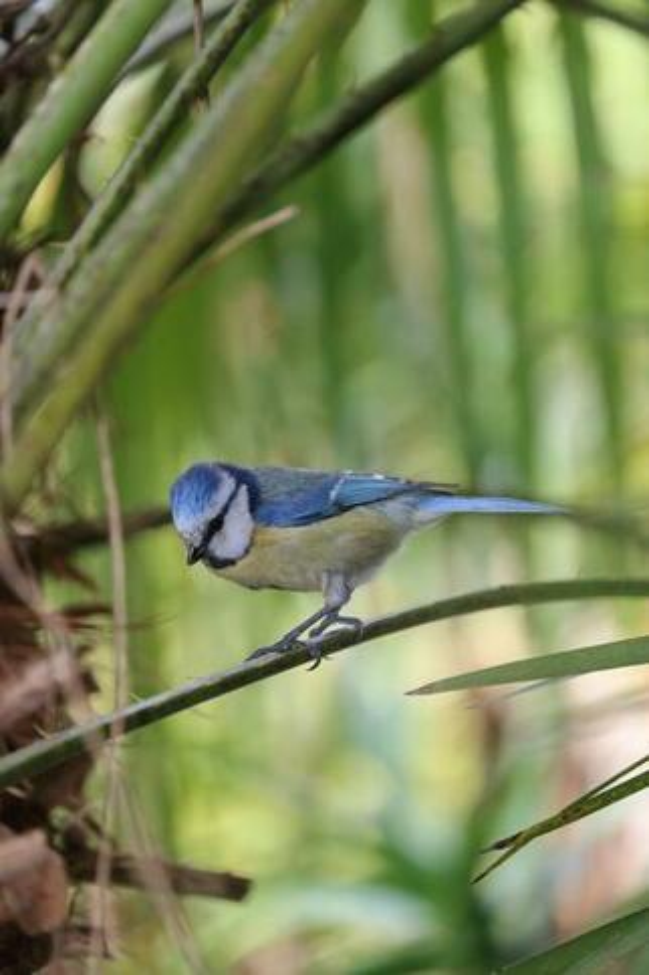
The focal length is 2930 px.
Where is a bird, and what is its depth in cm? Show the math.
Pixel: (311, 530)
Edge pixels: (182, 534), (561, 510)
Size in pixels = sqrt((561 - 182)^2 + (534 - 510)^2) = 380 px
Actual size: about 11.3 cm
Depth = focal length * actual size / size in pixels = 2930 * 11.3 / 380 = 87.1 cm
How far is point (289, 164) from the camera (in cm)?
79.2
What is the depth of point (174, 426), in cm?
94.0
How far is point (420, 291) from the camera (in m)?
0.964
